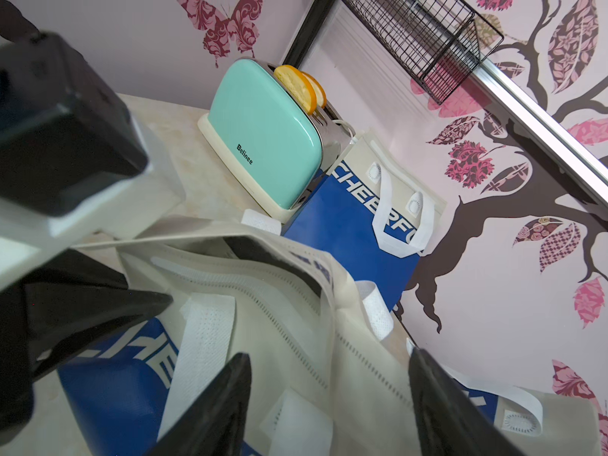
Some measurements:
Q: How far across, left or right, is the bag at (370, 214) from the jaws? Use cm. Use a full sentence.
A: The lateral shift required before the jaws line up with the bag at (370, 214) is 6.0 cm right.
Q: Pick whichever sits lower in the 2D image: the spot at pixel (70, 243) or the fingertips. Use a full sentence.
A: In the 2D image, the fingertips appear lower than the spot at pixel (70, 243).
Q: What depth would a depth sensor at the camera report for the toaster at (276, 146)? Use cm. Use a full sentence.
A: In this image, the depth of the toaster at (276, 146) is roughly 45.9 cm.
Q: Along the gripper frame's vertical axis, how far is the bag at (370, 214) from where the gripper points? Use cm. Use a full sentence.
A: The up/down offset of the bag at (370, 214) from the tool axis, in the tool frame, is 8.3 cm down.
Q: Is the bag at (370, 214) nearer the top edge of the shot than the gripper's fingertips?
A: Yes.
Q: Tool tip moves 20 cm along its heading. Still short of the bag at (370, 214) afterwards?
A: yes
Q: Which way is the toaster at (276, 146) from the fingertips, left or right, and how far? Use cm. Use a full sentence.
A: Compared with the fingertips, the toaster at (276, 146) sits off to the side by 9.9 cm left.
